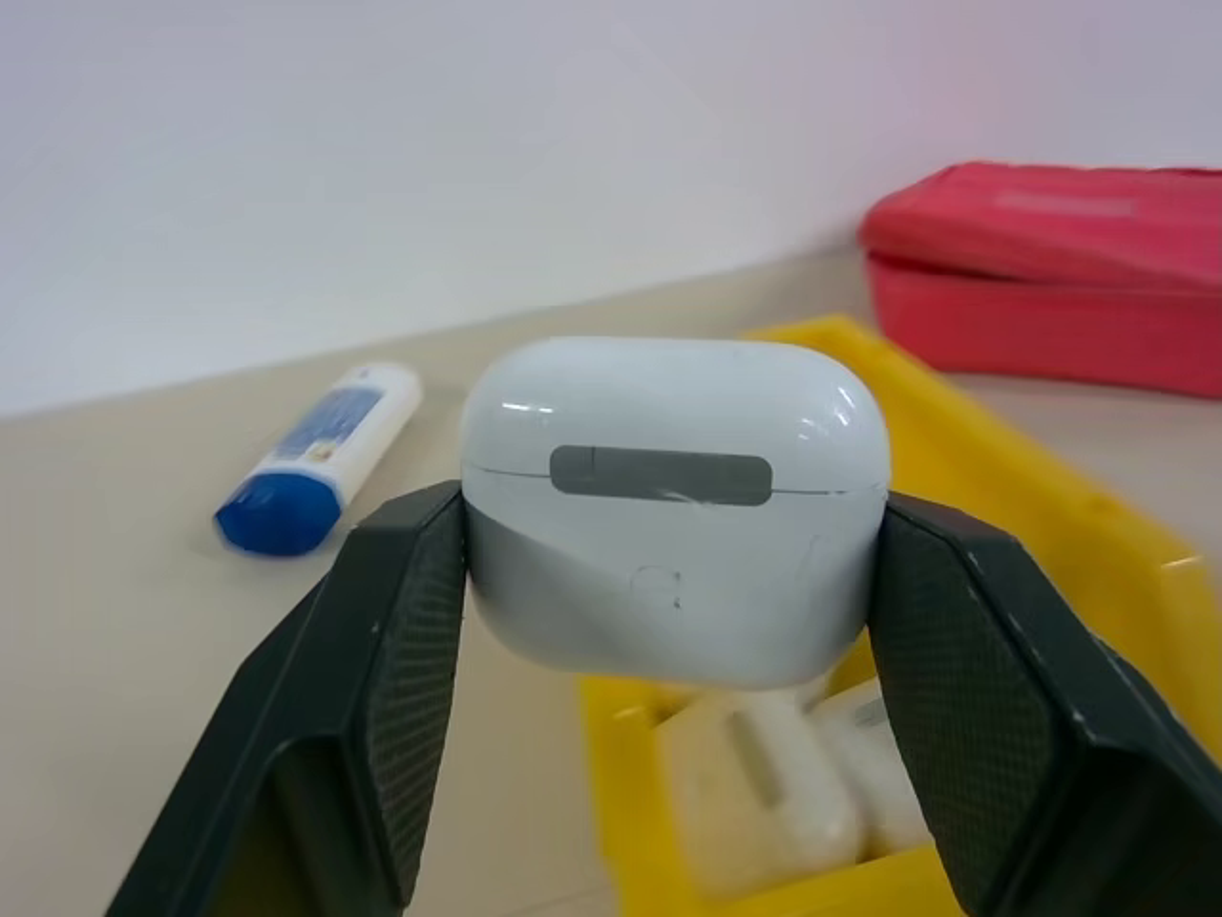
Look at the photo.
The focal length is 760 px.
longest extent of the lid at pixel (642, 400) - 5 centimetres
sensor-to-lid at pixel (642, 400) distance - 9 centimetres
